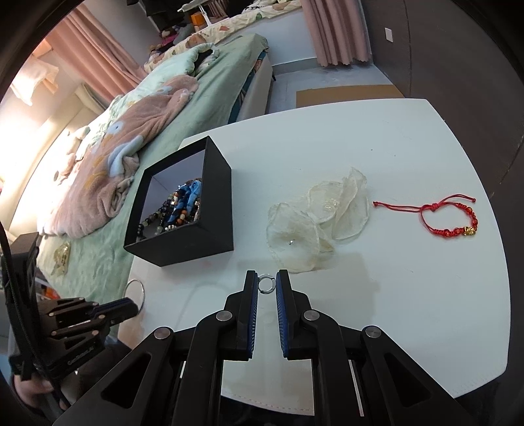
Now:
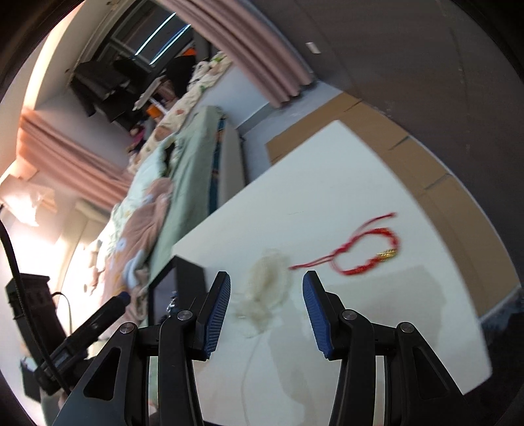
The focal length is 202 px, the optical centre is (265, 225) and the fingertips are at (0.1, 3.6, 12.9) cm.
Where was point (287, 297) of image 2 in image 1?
[360, 234]
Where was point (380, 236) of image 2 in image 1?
[463, 212]
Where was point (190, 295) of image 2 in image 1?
[213, 192]
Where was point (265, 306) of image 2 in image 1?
[335, 236]
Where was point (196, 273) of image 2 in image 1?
[223, 171]
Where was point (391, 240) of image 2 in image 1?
[471, 220]
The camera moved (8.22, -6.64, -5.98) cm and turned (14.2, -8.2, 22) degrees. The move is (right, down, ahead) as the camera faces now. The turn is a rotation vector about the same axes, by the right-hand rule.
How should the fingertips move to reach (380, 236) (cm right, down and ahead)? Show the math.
In image 1: (463, 212)
Lens distortion: too large to triangulate
Depth by eye ≈ 15.9 cm
Right of the camera ≈ 10.3 cm
Down from the camera ≈ 1.0 cm
Offset = (right, down, depth) − fingertips = (10.3, 1.0, 15.9) − (0.1, 3.6, 12.9) = (10.2, -2.6, 3.0) cm
Is that point where the fingertips would close? no
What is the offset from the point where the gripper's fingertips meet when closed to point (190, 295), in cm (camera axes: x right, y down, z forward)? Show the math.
In image 1: (213, 192)
Lens distortion: too large to triangulate
Depth by eye ≈ 25.5 cm
Right of the camera ≈ -10.3 cm
Down from the camera ≈ 9.7 cm
Offset = (right, down, depth) − fingertips = (-10.3, 9.7, 25.5) − (0.1, 3.6, 12.9) = (-10.4, 6.1, 12.6) cm
Is that point where the fingertips would close? no
